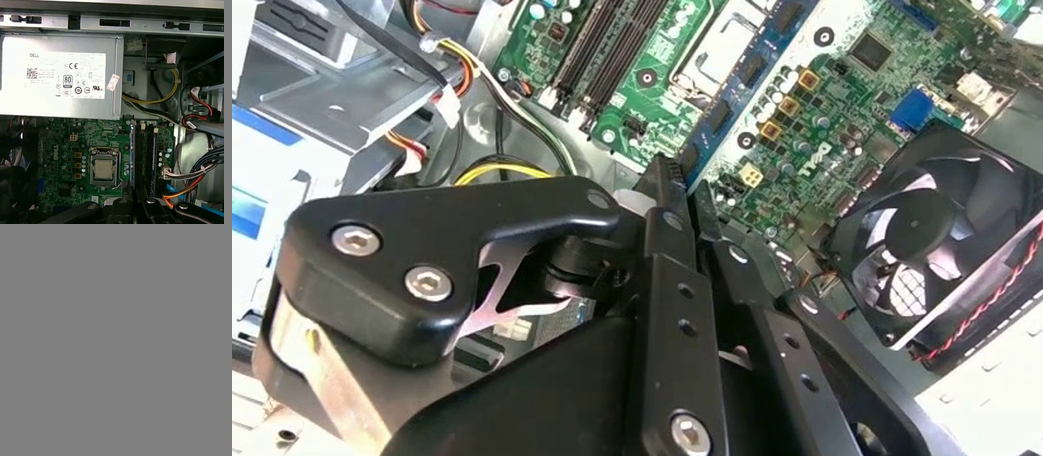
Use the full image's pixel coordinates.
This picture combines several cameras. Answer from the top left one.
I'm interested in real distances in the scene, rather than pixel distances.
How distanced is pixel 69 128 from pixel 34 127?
5.7cm

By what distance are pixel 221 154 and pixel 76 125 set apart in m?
0.23

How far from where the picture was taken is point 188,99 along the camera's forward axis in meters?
0.32

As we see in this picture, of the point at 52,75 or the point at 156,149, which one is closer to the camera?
the point at 52,75

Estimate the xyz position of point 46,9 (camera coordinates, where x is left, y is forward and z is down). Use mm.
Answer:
(56, 164, -88)

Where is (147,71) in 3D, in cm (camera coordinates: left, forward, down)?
(-6.2, 32.6, -7.1)

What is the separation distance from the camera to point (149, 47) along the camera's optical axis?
177 millimetres

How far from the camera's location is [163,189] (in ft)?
0.99

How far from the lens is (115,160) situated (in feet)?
1.05

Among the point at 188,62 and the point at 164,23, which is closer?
the point at 164,23

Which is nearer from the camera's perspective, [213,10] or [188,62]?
[213,10]

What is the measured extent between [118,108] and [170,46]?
76 millimetres

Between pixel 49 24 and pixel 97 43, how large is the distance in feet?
0.14

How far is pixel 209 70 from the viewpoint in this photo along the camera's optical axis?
24.1 centimetres

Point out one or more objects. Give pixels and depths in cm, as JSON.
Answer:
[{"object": "processor socket", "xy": [104, 168], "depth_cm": 31.9}, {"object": "green motherboard", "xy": [60, 156], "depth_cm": 32.7}]

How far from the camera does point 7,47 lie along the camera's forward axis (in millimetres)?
182

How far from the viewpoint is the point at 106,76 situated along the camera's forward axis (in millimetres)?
178

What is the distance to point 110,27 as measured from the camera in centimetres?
16.6
